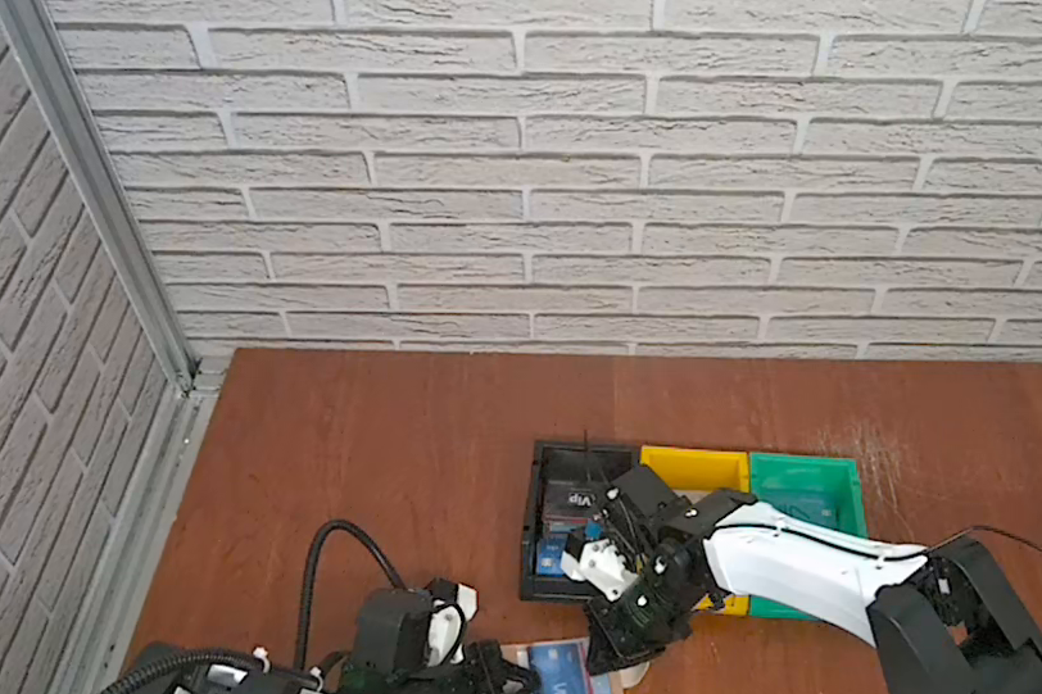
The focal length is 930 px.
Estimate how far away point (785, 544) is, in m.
0.678
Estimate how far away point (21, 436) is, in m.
0.913
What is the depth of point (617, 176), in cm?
107.5
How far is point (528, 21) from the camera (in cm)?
92.9
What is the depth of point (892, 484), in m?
1.132
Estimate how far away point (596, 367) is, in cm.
124.3
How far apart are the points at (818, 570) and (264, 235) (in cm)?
81.4
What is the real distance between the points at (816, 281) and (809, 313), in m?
0.052
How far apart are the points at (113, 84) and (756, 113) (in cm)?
68.3
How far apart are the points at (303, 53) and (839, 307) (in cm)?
71.1
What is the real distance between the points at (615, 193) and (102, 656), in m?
0.764
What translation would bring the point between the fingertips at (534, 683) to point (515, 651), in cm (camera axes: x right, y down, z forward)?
-2.2, -2.6, 3.2
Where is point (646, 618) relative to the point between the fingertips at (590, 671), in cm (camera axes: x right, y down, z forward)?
5.0, -7.1, -10.1
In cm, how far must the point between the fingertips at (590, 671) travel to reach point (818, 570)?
37.7
